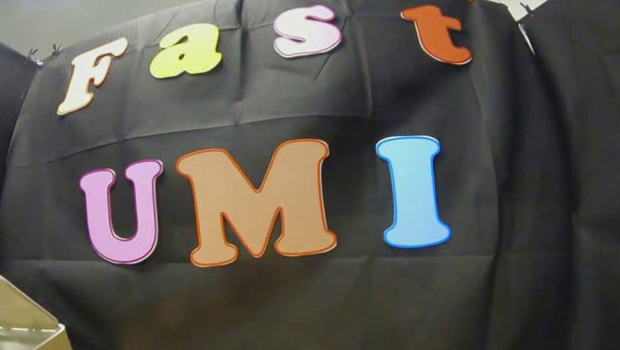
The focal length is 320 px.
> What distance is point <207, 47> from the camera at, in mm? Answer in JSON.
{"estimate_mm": 926}
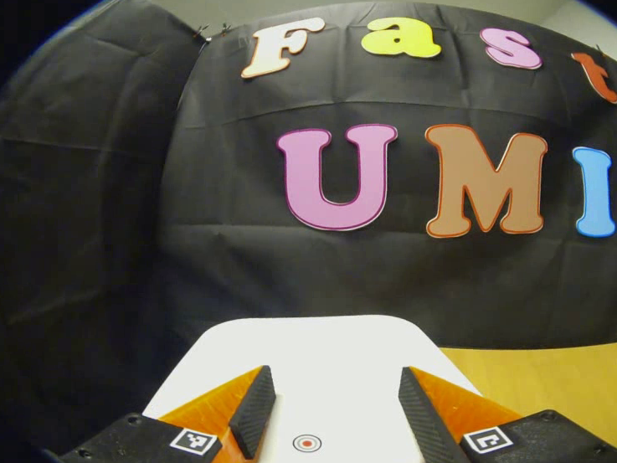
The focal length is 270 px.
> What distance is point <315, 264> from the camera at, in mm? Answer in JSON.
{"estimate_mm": 705}
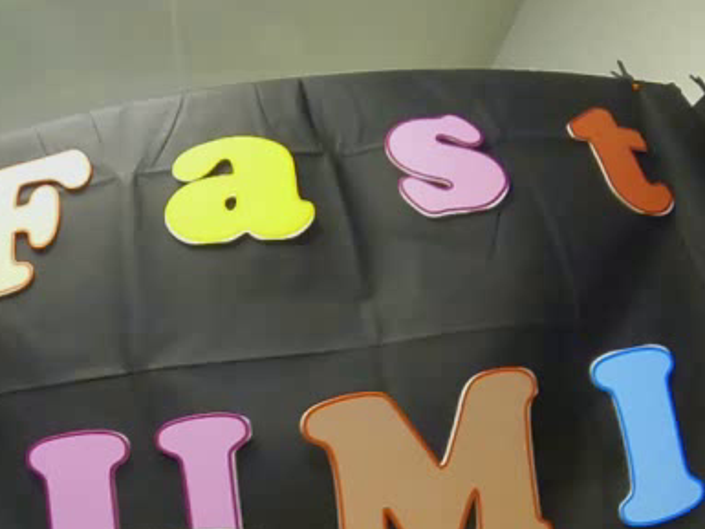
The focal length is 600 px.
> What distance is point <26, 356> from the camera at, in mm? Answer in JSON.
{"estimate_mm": 718}
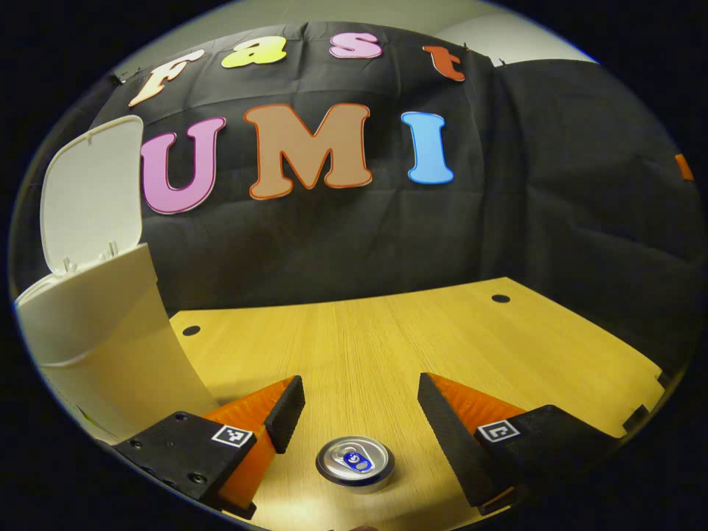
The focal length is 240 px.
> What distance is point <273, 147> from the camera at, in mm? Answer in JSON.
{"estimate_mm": 518}
